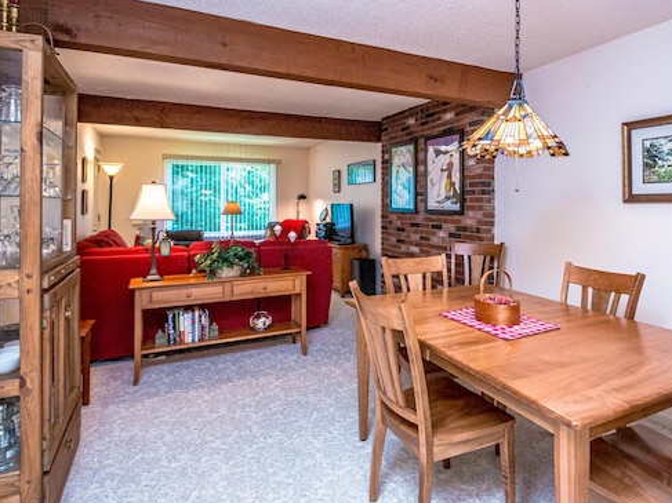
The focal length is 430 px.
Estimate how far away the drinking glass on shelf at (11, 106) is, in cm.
164.9
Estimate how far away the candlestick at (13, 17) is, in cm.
159.8
